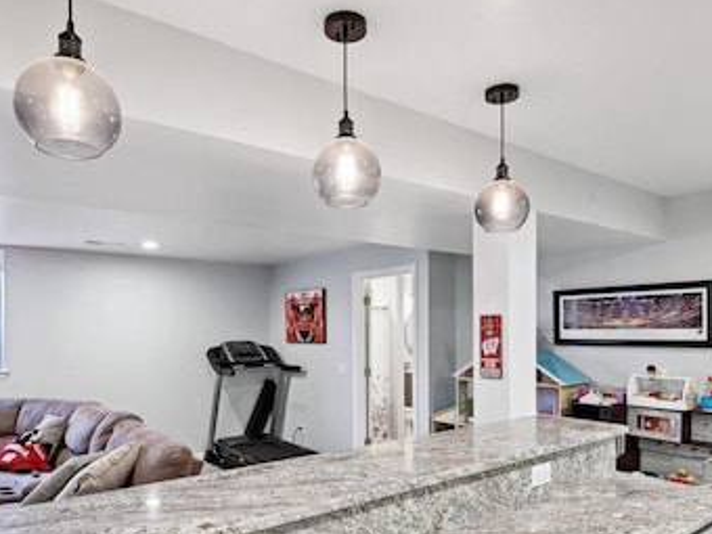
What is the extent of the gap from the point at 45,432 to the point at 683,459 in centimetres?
470

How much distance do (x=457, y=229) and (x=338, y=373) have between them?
315 cm

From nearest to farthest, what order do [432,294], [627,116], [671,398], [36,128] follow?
[36,128] < [627,116] < [671,398] < [432,294]

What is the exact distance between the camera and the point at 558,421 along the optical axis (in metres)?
2.67

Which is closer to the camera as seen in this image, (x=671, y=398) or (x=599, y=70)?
(x=599, y=70)

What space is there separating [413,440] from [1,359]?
4842 millimetres

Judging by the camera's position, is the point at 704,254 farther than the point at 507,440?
Yes

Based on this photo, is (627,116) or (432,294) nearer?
(627,116)

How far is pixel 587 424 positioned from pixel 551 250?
2167mm

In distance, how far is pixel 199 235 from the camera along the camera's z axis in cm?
506

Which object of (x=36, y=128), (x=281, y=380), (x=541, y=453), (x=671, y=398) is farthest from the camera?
(x=281, y=380)

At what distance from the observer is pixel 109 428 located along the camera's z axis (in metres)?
3.99

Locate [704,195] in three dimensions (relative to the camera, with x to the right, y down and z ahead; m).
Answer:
(2.28, -0.44, 3.84)

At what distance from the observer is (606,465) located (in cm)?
242

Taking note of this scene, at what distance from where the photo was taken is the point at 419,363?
5.27 meters

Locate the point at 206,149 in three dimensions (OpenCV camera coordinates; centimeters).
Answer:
(-51, -39, 198)

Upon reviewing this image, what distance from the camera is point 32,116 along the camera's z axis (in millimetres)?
1165

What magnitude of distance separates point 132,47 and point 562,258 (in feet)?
12.3

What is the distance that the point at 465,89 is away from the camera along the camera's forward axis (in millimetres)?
2249

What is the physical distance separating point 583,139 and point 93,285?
5.04 metres

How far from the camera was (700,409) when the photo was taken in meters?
3.55

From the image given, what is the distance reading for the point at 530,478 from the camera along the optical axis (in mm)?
2063

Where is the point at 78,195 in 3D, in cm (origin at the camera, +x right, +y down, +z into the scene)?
(-133, -33, 276)
